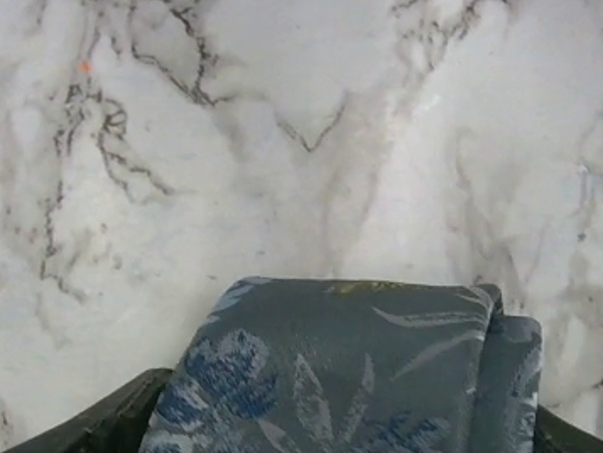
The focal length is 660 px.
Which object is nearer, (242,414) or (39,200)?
(242,414)

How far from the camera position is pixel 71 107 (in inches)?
6.56

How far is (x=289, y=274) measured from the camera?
0.520ft

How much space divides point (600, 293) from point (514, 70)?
0.196ft

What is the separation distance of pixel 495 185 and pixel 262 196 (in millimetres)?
57

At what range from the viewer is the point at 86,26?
17.1 cm

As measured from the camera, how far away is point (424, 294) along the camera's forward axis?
0.378 ft

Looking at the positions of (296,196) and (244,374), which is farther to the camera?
(296,196)

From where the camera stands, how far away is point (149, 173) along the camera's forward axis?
0.163 metres

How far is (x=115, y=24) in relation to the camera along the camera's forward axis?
0.560 ft

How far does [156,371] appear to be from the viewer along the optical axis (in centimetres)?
14.4

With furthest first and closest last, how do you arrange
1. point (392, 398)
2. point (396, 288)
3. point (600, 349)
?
point (600, 349), point (396, 288), point (392, 398)

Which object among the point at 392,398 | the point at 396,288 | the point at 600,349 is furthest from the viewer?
the point at 600,349

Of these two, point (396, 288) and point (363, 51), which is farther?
point (363, 51)

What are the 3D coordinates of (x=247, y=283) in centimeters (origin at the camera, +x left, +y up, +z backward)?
(1.0, -1.1, -12.9)

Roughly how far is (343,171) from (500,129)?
41mm

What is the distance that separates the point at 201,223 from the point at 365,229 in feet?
0.129

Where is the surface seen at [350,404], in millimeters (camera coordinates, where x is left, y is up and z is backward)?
(-7, -27, -99)

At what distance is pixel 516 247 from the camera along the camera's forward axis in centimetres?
15.9

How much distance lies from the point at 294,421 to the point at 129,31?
0.369ft

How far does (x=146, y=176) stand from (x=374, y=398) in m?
0.089

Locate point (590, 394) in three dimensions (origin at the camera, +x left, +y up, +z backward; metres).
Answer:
(-0.070, -0.040, -0.152)

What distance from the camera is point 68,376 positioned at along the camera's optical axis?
15.4 centimetres
